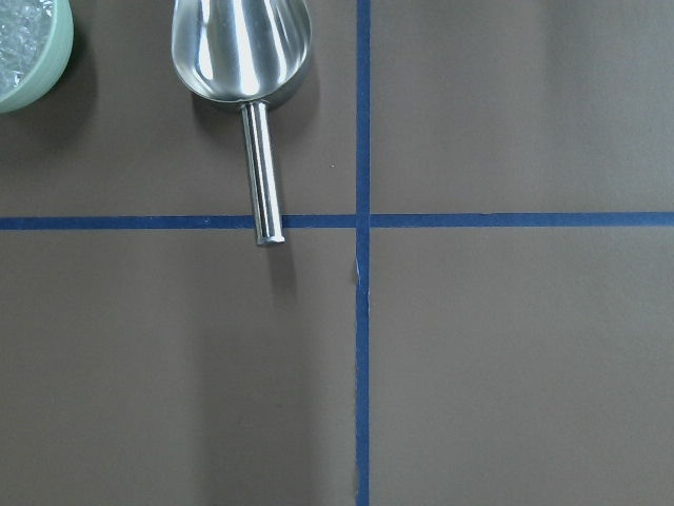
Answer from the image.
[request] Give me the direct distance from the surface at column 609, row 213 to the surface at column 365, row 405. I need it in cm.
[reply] 22.5
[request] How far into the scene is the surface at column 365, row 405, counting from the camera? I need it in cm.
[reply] 36.1
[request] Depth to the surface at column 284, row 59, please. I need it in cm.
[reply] 33.9
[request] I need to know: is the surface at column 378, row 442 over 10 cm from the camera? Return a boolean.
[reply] True
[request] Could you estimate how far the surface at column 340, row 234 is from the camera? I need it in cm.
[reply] 36.2
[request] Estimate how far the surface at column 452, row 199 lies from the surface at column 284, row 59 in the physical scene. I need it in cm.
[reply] 15.5
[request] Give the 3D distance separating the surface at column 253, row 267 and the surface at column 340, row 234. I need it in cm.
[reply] 7.0
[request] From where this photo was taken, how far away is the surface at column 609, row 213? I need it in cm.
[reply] 35.1
